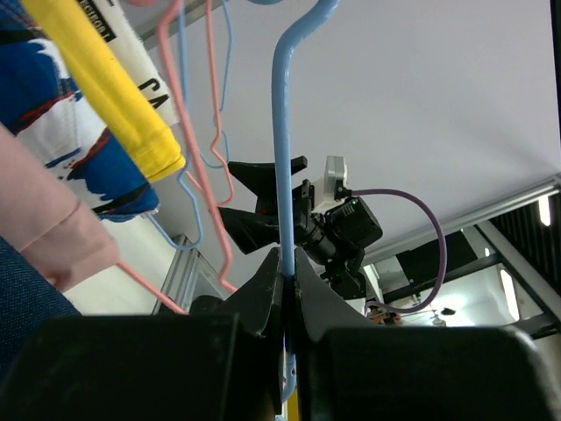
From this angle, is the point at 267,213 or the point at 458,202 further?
the point at 458,202

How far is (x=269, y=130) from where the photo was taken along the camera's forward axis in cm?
74.0

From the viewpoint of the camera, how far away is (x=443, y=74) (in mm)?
691

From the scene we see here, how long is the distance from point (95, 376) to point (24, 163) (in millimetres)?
197

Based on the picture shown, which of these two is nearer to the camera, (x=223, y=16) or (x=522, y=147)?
(x=223, y=16)

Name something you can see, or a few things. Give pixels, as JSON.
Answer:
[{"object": "light blue hanger", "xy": [282, 132]}]

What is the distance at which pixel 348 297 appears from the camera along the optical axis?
0.55 metres

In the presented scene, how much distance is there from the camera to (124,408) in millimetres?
29

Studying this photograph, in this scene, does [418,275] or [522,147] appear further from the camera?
[418,275]

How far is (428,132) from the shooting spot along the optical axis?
29.91 inches

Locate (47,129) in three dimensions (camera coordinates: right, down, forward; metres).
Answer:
(-0.176, -0.061, 0.252)

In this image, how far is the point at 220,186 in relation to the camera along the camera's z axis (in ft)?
2.69

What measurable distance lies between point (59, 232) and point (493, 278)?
535.6 centimetres

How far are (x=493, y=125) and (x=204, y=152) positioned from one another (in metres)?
0.65

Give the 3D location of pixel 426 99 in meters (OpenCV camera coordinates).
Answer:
(0.299, -0.235, 0.719)

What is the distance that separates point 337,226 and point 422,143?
0.40m

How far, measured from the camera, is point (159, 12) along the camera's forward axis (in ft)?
1.83

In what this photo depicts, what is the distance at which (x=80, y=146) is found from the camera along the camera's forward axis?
26.4 centimetres
